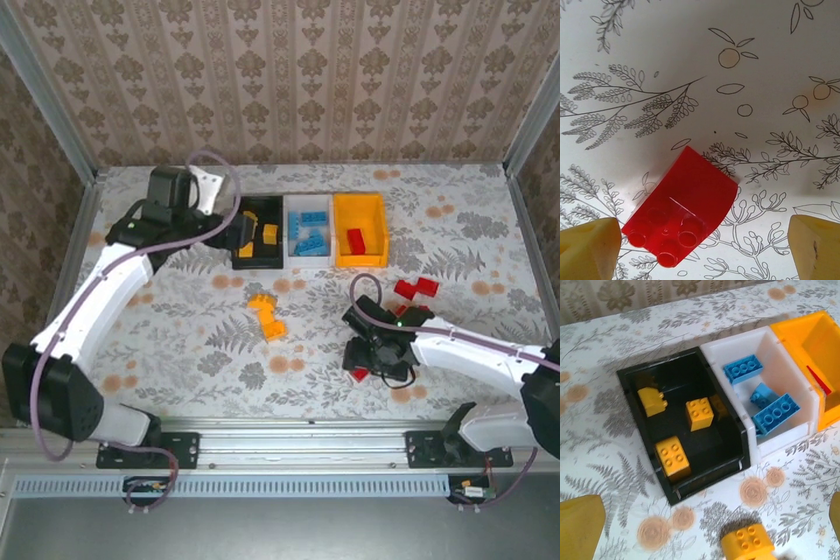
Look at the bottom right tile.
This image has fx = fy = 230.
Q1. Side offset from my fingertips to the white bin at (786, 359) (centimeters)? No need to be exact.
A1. 11 cm right

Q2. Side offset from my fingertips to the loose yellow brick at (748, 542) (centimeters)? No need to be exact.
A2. 4 cm right

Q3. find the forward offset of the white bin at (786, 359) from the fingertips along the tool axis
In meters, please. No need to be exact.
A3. roughly 0.28 m

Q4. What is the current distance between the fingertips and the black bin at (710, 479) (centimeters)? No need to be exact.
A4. roughly 21 cm

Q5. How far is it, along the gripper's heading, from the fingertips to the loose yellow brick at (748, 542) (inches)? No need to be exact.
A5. roughly 5 in

